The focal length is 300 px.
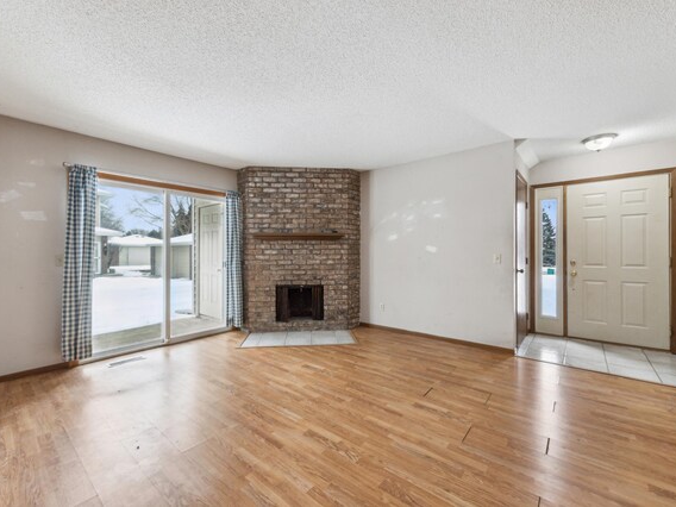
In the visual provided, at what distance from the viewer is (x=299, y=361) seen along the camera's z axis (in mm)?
3527

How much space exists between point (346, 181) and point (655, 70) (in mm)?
3466

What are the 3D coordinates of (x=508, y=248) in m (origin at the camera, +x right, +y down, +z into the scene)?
(2.12, -0.07, 3.84)

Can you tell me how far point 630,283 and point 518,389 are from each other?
2.62 meters

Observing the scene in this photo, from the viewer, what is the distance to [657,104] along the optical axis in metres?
2.79

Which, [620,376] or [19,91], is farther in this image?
[620,376]

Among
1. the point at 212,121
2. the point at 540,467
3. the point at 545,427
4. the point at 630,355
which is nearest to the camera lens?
the point at 540,467

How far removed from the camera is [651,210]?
12.8 feet

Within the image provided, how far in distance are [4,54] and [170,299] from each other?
2955 millimetres

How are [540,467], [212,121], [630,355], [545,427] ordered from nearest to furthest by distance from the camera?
[540,467] → [545,427] → [212,121] → [630,355]

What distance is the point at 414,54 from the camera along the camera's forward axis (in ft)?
6.74

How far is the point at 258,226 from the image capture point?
4778 mm

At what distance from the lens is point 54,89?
8.01 ft

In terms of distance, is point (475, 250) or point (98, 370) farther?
point (475, 250)

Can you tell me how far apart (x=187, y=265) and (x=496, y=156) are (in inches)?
187

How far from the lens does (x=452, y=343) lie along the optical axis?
423 centimetres

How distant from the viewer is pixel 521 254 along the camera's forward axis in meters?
4.21

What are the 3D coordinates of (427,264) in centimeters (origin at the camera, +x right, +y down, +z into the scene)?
(132, 16, 452)

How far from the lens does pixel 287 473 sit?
1734mm

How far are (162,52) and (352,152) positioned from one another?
255 cm

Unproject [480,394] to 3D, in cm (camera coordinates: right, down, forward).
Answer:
(126, 125, 272)

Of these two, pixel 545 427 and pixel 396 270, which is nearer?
pixel 545 427

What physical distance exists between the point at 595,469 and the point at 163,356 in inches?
161
